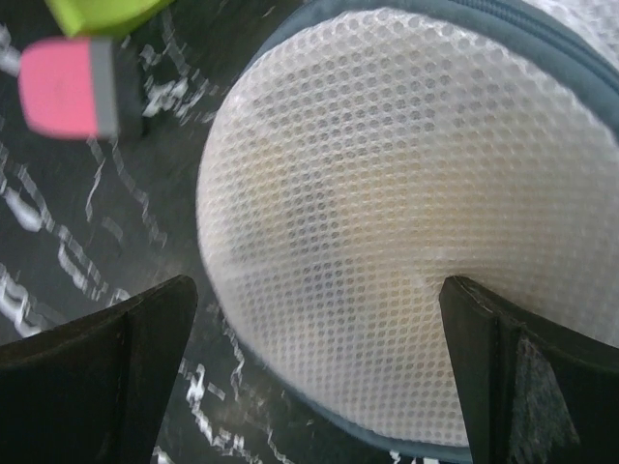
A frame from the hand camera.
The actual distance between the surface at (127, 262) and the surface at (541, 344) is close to 213 mm.
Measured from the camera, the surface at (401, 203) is 133 mm away.
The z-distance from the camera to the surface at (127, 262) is 236 mm.
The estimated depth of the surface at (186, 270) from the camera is 228 mm.
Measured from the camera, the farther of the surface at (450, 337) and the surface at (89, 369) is the surface at (450, 337).
